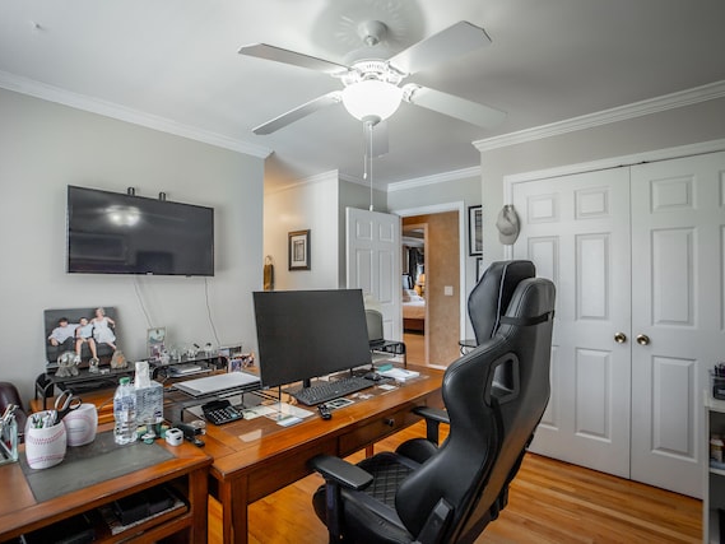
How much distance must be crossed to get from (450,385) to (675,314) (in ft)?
7.77

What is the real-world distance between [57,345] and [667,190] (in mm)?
3893

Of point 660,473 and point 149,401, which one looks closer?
point 149,401

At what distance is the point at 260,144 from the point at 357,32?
1.73 meters

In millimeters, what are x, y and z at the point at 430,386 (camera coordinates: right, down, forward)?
(331, 565, 1919)

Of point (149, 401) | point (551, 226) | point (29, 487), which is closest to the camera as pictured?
point (29, 487)

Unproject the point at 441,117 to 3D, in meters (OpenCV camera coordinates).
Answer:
(0.56, -1.09, 2.75)

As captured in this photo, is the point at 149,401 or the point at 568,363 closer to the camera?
the point at 149,401

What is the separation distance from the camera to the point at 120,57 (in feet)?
6.44

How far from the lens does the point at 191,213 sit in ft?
9.32

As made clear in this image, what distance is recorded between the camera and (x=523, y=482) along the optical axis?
2573mm

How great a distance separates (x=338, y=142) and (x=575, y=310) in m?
2.24

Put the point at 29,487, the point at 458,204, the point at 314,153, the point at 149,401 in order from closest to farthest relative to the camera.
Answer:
1. the point at 29,487
2. the point at 149,401
3. the point at 314,153
4. the point at 458,204

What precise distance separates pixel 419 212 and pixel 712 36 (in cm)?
283

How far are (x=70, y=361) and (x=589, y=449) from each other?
3.42 meters

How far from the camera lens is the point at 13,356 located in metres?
2.14

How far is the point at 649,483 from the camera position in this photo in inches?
101

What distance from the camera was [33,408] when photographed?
2102 millimetres

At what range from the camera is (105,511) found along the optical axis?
105 centimetres

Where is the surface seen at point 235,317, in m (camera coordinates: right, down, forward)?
(-1.07, 0.38, 3.20)

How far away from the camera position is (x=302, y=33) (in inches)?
70.1

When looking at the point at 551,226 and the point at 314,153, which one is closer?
the point at 551,226

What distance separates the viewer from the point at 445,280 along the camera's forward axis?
5.45 meters
